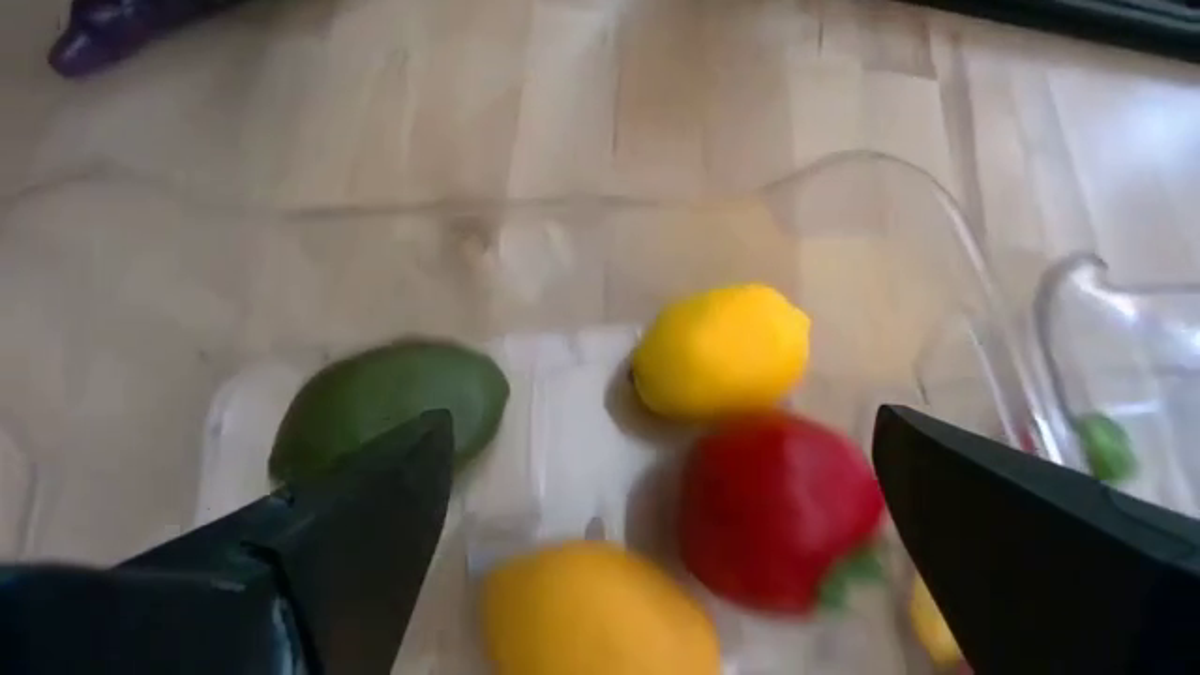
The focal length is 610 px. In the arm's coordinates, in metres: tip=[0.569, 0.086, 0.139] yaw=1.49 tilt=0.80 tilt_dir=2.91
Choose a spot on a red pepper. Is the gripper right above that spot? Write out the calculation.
Red pepper: at (780, 512)
Spot straight below the gripper: (571, 535)
Gap right in the picture ≈ 0.055 m
Gap up in the picture ≈ -0.001 m
Picture right, in the arm's axes = (cos(yaw), sin(yaw)) = (cos(1.49), sin(1.49)) = (0.081, 0.997)
Picture up, in the arm's axes = (-sin(yaw), cos(yaw)) = (-0.997, 0.081)
Move = gap right · picture right + gap up · picture up = 0.055 · (0.081, 0.997) + (-0.001) · (-0.997, 0.081) = (0.005, 0.055) m
Goal = tip + move = (0.569, 0.086) + (0.005, 0.055) = (0.574, 0.141) m
Distance to move = √(0.005² + 0.055²) = 0.055 m
Lined up (within 0.02 m)? 0.055 ≥ 0.02, so no
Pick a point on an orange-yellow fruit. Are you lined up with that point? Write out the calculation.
Orange-yellow fruit: at (582, 610)
Spot straight below the gripper: (571, 535)
Gap right in the picture ≈ -0.002 m
Gap up in the picture ≈ -0.027 m
Picture right, in the arm's axes = (cos(yaw), sin(yaw)) = (cos(1.49), sin(1.49)) = (0.081, 0.997)
Picture up, in the arm's axes = (-sin(yaw), cos(yaw)) = (-0.997, 0.081)
Move = gap right · picture right + gap up · picture up = -0.002 · (0.081, 0.997) + (-0.027) · (-0.997, 0.081) = (0.027, -0.004) m
Goal = tip + move = (0.569, 0.086) + (0.027, -0.004) = (0.596, 0.082) m
Distance to move = √(0.027² + (-0.004)²) = 0.027 m
Lined up (within 0.02 m)? 0.027 ≥ 0.02, so no
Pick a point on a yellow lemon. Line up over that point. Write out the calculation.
Yellow lemon: at (722, 349)
Spot straight below the gripper: (571, 535)
Gap right in the picture ≈ 0.045 m
Gap up in the picture ≈ 0.056 m
Picture right, in the arm's axes = (cos(yaw), sin(yaw)) = (cos(1.49), sin(1.49)) = (0.081, 0.997)
Picture up, in the arm's axes = (-sin(yaw), cos(yaw)) = (-0.997, 0.081)
Move = gap right · picture right + gap up · picture up = 0.045 · (0.081, 0.997) + 0.056 · (-0.997, 0.081) = (-0.052, 0.049) m
Goal = tip + move = (0.569, 0.086) + (-0.052, 0.049) = (0.517, 0.135) m
Distance to move = √((-0.052)² + 0.049²) = 0.071 m
Lined up before moving (within 0.02 m)? 0.071 ≥ 0.02, so no
